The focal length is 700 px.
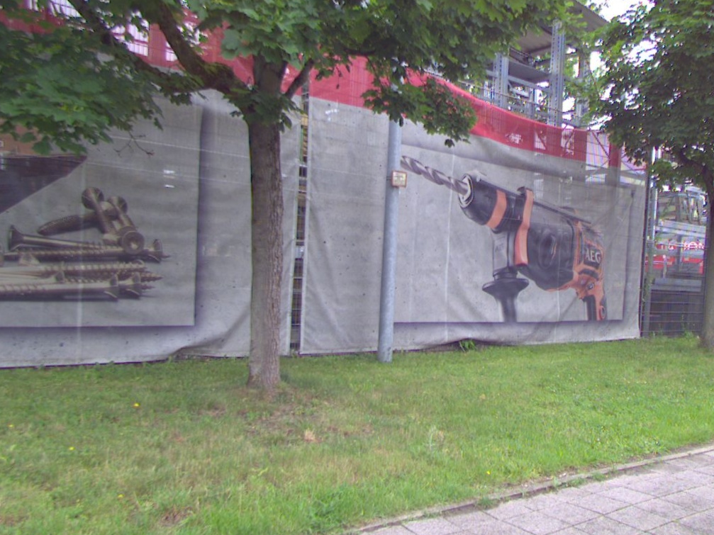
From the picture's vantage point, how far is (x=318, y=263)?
9.64m

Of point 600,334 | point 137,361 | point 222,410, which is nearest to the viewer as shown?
point 222,410

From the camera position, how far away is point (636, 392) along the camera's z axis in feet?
25.7

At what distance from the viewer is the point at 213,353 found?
8.86m

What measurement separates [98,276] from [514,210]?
21.7ft

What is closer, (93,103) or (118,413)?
(93,103)

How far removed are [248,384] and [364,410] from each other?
1218mm

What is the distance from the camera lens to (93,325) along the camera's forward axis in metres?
8.09

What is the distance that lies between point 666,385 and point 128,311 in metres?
6.49

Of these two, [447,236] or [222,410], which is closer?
[222,410]

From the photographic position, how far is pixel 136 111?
538cm

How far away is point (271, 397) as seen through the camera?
21.5ft

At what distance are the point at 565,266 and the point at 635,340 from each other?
2.09m

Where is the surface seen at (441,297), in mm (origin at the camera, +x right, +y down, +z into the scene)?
(1332, 462, 10874)

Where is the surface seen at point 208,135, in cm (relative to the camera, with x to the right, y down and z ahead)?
(-175, -151, 876)

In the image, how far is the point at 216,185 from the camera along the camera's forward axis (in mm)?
8809

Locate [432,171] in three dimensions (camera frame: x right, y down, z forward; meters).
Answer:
(1.16, -1.41, 10.72)

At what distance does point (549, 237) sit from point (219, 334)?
6305mm

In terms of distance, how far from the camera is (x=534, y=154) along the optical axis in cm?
1195

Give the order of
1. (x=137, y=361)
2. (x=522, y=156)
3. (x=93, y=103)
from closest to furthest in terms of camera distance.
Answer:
(x=93, y=103) < (x=137, y=361) < (x=522, y=156)

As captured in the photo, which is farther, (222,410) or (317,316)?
(317,316)

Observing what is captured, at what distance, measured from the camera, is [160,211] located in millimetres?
8455

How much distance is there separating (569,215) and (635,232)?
83.6 inches
